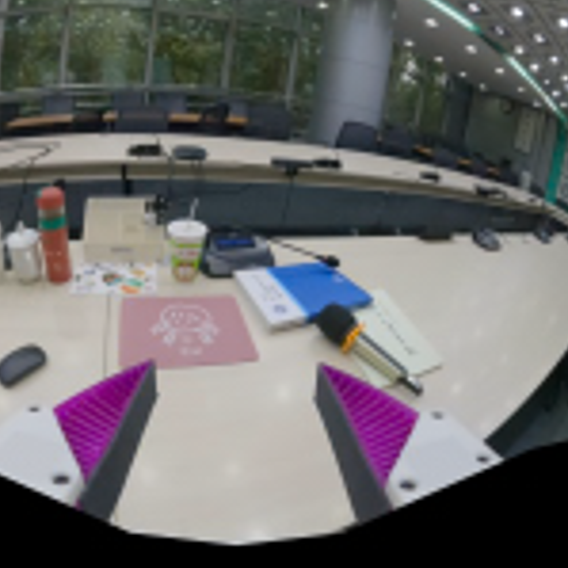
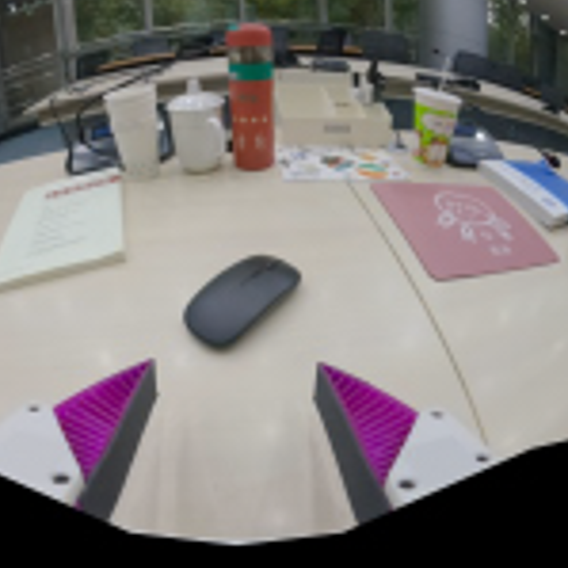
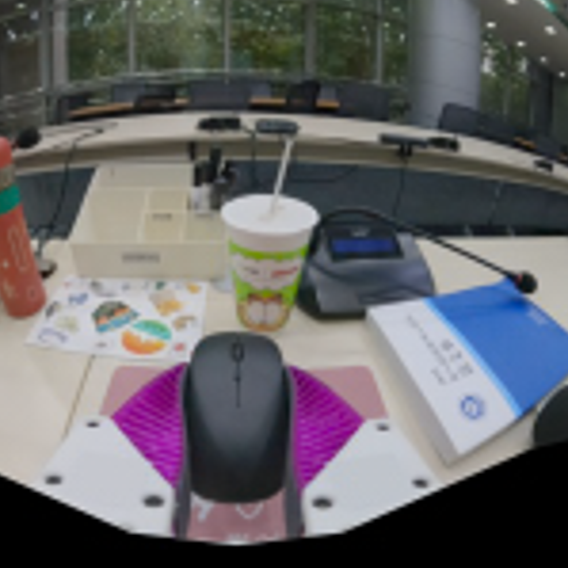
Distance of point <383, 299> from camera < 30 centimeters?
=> no
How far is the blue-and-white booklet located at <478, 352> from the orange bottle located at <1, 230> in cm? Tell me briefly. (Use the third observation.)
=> My estimate is 54.7 centimeters.
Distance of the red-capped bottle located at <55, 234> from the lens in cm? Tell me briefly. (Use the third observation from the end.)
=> It's about 59.5 centimeters away.
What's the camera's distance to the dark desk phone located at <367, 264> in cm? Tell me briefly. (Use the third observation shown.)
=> Depth: 43.9 centimeters.
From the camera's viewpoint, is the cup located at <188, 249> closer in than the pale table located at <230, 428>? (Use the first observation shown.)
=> no
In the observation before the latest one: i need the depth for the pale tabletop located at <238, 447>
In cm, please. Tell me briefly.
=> Estimated at 19.8 centimeters.
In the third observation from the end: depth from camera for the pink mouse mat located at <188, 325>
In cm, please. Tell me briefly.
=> Around 65.7 centimeters.
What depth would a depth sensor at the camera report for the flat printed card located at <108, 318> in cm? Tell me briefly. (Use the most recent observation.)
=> Estimated at 35.8 centimeters.
